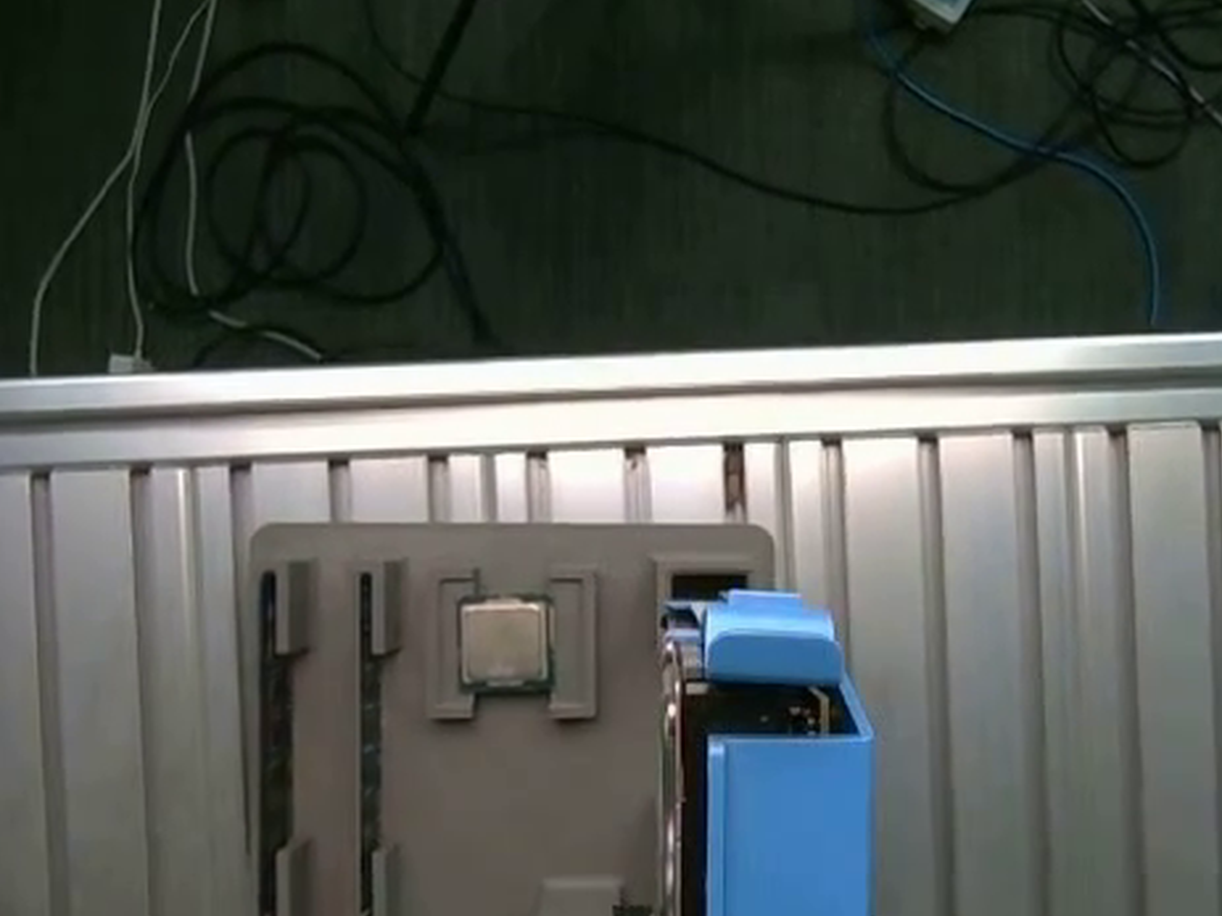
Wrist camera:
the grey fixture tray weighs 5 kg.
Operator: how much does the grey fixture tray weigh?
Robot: 5 kg
Operator: Is the breadth of the chip seen at x=500, y=642 smaller than 15 mm? Answer yes or no.
Robot: no
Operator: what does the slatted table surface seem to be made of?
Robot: it looks like it's made of metal, probably aluminium.
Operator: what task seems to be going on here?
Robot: handling computer parts in a fixture
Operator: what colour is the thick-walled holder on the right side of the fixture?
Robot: it's light blue.
